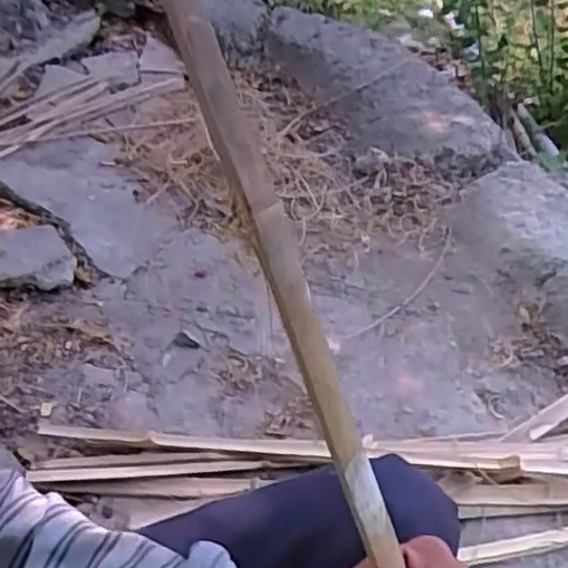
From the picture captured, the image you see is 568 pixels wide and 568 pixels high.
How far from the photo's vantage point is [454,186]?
1.73 metres

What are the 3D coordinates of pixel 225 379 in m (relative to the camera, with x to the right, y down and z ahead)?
(-0.104, 0.172, 1.287)

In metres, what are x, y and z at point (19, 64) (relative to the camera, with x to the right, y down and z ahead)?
(-0.758, -0.630, 2.051)

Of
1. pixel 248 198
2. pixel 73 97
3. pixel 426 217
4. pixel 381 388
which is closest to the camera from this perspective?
pixel 248 198

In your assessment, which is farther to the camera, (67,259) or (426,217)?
(426,217)

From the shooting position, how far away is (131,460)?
3.672 ft

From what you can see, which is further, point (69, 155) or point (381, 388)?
point (69, 155)

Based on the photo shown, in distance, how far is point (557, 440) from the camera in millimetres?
1159

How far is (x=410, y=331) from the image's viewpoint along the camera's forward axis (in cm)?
141.7

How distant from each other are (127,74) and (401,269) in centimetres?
102.9

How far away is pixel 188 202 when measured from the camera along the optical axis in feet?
5.40

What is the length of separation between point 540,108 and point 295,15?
3.106ft

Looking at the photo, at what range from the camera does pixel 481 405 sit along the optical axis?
1261mm

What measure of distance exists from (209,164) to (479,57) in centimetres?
111.3

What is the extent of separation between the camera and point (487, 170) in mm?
1762

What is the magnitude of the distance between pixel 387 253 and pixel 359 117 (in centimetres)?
51.6

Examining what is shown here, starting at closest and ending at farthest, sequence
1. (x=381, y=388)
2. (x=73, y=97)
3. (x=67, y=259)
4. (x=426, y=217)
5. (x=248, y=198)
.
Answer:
1. (x=248, y=198)
2. (x=381, y=388)
3. (x=67, y=259)
4. (x=426, y=217)
5. (x=73, y=97)

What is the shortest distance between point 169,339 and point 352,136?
0.84 metres

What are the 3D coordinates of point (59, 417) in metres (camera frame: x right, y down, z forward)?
(-0.382, 0.228, 1.211)

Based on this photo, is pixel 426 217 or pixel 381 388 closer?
pixel 381 388

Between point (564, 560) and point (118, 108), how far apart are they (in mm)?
1473

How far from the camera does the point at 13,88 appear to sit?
1.97m

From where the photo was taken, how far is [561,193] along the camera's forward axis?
5.315ft
